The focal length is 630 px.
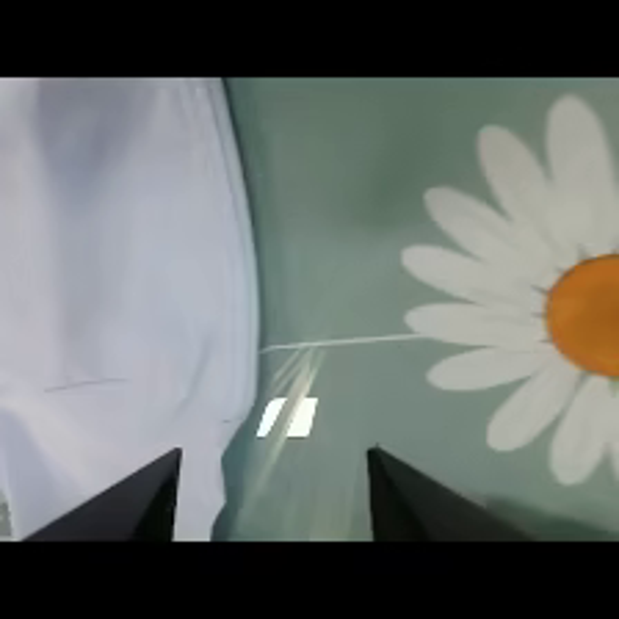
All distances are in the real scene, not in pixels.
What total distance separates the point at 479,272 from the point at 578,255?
26 mm

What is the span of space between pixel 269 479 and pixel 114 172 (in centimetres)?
13.8

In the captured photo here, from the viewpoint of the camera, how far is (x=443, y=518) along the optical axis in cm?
14.4

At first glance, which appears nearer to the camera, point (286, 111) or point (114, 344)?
point (286, 111)

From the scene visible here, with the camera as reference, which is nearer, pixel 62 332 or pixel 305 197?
pixel 305 197

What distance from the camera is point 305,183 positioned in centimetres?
19.6

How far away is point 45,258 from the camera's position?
266mm

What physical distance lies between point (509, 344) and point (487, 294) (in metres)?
0.02

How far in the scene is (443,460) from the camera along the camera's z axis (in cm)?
21.9

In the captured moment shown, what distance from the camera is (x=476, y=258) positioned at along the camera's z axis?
18.0 centimetres

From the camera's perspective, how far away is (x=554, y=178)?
161 mm

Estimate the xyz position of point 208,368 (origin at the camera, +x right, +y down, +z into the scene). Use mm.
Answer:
(-24, 10, 255)

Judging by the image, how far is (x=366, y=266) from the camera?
19.9cm

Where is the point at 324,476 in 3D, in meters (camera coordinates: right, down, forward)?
(0.023, 0.053, 0.253)

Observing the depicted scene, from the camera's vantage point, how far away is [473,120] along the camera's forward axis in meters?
0.16

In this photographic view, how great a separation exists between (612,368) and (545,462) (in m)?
0.04

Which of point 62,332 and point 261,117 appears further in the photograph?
point 62,332

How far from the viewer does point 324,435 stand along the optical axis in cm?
24.2

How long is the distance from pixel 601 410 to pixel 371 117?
0.346ft

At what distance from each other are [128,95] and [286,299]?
0.09 meters

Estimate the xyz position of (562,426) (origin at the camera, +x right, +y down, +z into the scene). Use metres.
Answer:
(0.088, 0.025, 0.191)
